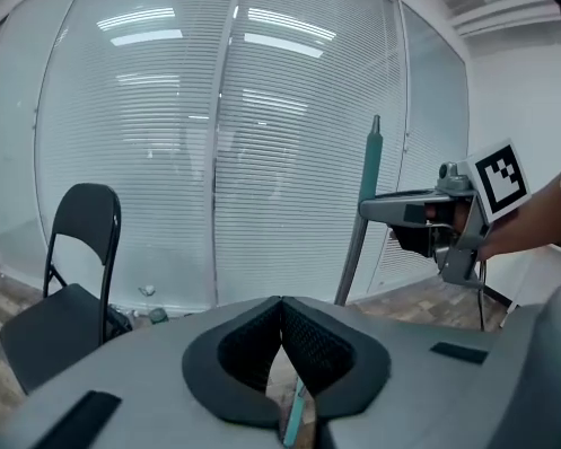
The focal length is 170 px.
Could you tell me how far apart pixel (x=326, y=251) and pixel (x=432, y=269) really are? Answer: 1441 mm.
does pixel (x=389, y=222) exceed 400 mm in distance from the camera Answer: Nope.
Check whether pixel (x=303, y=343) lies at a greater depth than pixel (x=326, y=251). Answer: Nope.
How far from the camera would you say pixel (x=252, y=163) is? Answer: 734 mm.
